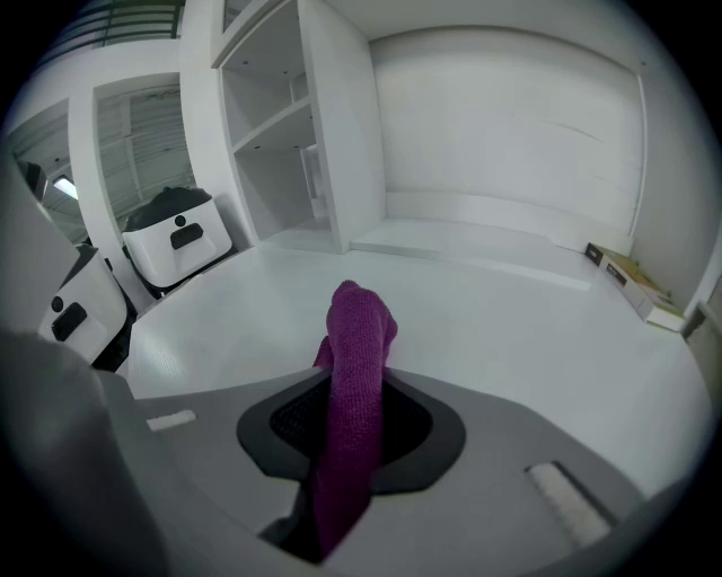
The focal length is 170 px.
Not the pixel distance, the real one: how far is the surface at (377, 150) from the cloth seen at (358, 337)? Reply in plain English.
Around 16.2 inches.
Not the pixel distance, the real one: how far is the tabletop seen at (508, 328) from the surface at (429, 277)? Reply in plain English.
Around 4.3 inches.
Not the pixel distance, the real one: how far is the surface at (360, 405) from the surface at (285, 271)? Reply in plain English.
Around 9.9 inches.
Not the pixel distance, the real one: how far is the surface at (322, 158) from the surface at (343, 346)? Reply in plain English.
Around 10.0 inches.
